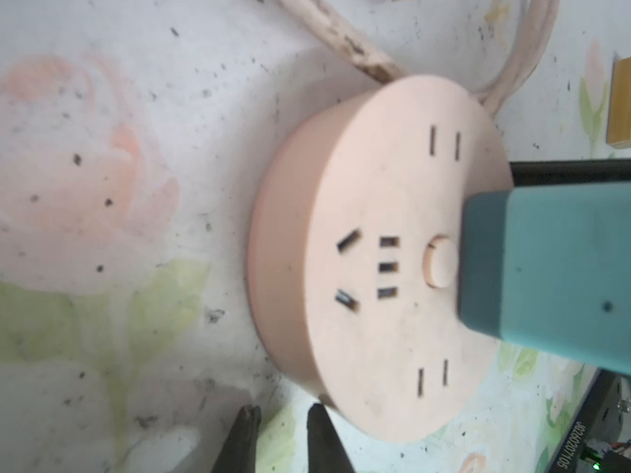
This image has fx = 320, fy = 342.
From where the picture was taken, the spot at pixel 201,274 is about 3.3 in away.
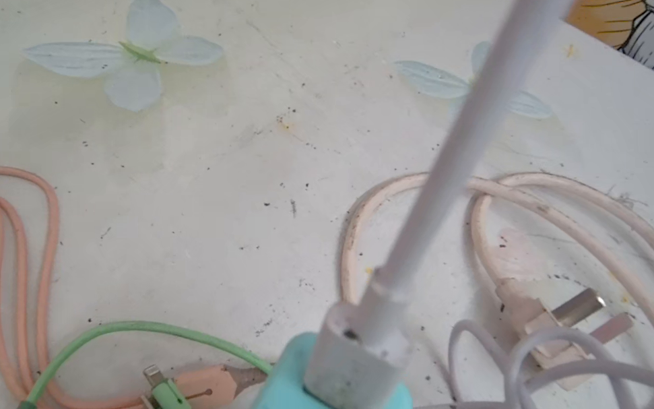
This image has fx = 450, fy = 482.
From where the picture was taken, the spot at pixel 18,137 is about 8.8 in away.
